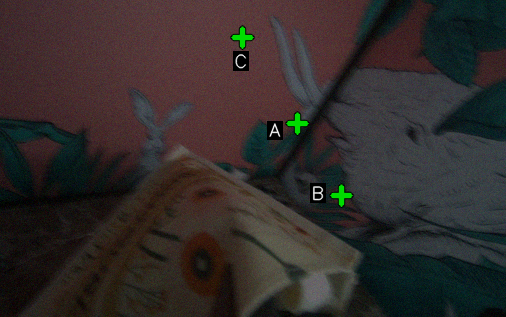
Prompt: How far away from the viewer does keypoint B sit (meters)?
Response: 0.873 meters

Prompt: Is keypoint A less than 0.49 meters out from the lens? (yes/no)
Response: no

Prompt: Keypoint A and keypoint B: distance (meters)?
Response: 0.343 meters

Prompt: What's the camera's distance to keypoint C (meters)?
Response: 0.525 meters

